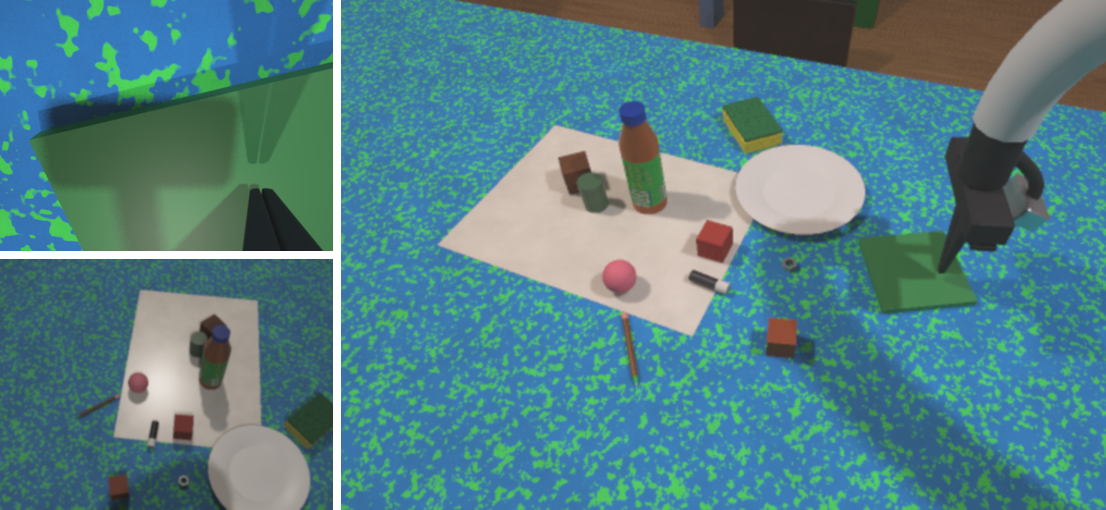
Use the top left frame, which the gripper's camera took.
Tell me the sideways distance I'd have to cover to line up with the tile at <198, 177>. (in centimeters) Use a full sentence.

The horizontal offset in the image from the tool tip to the tile at <198, 177> is 2.0 centimeters to the left.

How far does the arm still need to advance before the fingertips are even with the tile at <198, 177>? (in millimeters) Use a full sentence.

To be level with the tile at <198, 177>, the gripper must still advance 10 millimeters.

